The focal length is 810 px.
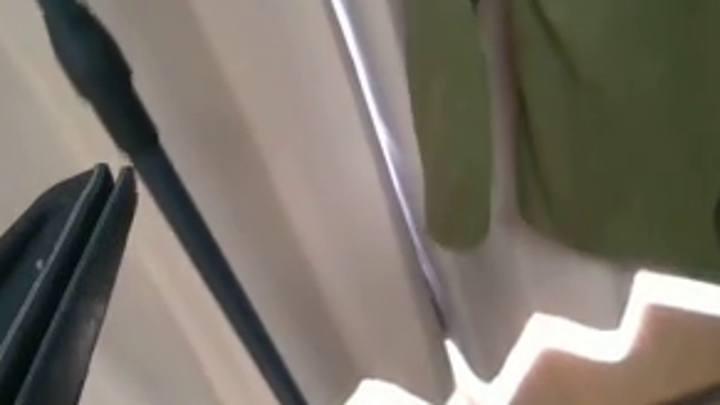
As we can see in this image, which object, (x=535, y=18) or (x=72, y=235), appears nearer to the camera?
(x=72, y=235)

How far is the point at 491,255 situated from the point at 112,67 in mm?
640

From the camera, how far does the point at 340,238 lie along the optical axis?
3.066ft

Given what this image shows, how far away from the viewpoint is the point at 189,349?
105.1cm

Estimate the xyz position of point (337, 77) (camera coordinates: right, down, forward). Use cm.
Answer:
(-2.1, -11.5, 74.4)

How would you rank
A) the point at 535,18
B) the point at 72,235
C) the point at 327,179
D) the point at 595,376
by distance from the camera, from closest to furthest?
the point at 72,235 → the point at 535,18 → the point at 327,179 → the point at 595,376

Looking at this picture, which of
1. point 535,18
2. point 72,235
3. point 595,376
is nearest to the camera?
point 72,235

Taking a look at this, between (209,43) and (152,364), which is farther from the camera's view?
(152,364)

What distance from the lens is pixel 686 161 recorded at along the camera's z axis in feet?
2.014

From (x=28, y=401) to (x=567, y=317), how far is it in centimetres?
109.1

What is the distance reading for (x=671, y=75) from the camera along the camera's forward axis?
573mm

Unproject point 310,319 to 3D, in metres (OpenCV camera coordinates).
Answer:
(-0.064, 0.151, 1.045)

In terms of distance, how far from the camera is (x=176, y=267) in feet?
2.989

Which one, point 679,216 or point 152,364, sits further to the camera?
point 152,364

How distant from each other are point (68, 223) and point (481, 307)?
94.0 centimetres

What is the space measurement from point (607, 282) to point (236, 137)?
0.546m

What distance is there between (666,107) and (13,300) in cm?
56.1

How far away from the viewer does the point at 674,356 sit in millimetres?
1104

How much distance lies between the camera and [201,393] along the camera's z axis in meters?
1.105

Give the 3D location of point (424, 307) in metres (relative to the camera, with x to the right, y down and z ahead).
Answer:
(0.079, 0.129, 1.000)

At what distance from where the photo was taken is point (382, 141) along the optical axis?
0.805 meters

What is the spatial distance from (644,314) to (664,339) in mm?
47

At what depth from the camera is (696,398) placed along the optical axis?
3.472ft
